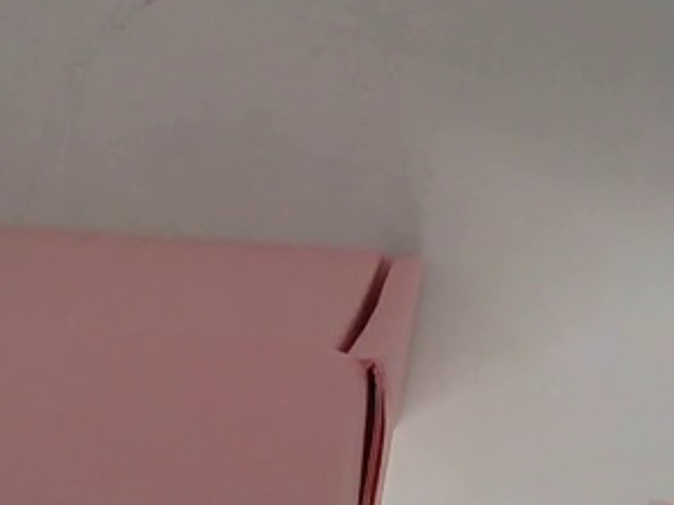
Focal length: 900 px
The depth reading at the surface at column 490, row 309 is 20.4 centimetres.
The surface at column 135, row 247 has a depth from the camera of 20.7 centimetres.
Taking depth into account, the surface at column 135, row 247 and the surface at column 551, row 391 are 10.0 centimetres apart.
